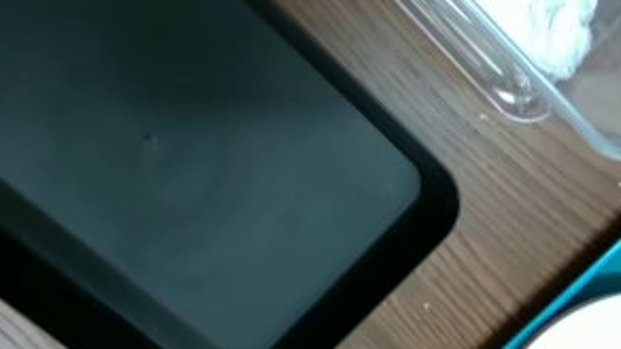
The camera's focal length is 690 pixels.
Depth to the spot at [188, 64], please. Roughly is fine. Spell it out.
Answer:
three hundred forty-seven millimetres
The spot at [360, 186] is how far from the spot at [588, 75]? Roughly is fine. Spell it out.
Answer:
one hundred thirty-seven millimetres
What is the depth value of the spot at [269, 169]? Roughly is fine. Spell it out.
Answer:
three hundred sixty-two millimetres
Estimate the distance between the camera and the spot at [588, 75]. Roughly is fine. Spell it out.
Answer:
three hundred sixty-two millimetres
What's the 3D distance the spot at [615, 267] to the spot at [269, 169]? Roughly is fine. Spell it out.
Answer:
two hundred seven millimetres
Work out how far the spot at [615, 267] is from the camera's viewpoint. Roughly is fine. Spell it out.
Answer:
three hundred eighty-six millimetres
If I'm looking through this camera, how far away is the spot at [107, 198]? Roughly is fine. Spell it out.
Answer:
three hundred sixty-one millimetres
